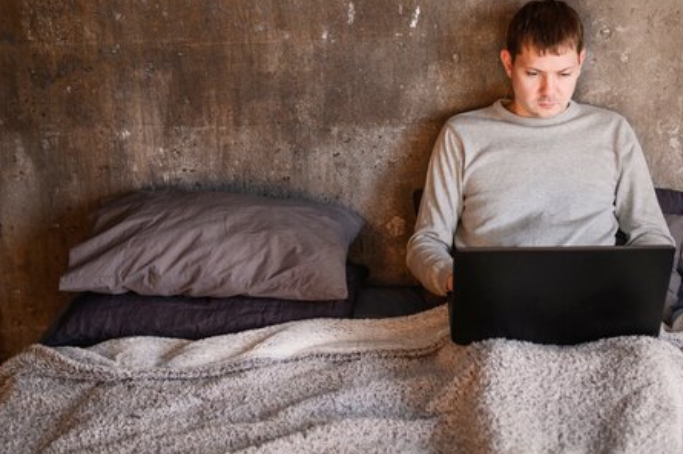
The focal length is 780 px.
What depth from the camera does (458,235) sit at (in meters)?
2.15

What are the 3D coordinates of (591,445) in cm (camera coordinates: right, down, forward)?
(43, 38, 134)

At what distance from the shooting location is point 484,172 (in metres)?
2.10

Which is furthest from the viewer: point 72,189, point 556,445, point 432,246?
point 72,189

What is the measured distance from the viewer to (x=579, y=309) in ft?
4.89

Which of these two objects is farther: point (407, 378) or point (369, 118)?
point (369, 118)

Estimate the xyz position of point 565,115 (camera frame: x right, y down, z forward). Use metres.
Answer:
(0.60, -0.30, 2.09)

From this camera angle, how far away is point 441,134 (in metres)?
2.16

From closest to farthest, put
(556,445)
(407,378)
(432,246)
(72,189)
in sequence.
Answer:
(556,445) < (407,378) < (432,246) < (72,189)

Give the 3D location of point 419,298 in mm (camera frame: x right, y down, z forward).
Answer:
(227, 207, 2269)

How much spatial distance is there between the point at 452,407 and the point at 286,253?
27.9 inches

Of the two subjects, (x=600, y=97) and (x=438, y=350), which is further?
(x=600, y=97)

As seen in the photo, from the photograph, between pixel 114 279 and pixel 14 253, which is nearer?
pixel 114 279

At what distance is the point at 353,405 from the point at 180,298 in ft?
2.22

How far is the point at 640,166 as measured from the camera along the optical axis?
2068 mm

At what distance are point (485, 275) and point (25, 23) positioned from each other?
1.61m

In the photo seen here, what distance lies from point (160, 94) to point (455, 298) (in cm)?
122

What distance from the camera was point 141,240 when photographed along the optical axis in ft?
6.77

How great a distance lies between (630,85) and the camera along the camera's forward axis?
2.20 metres

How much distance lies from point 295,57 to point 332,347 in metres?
0.88

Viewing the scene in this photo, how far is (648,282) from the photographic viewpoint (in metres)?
1.44

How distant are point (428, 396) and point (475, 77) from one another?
1031 mm

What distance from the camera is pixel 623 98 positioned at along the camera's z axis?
7.24 ft
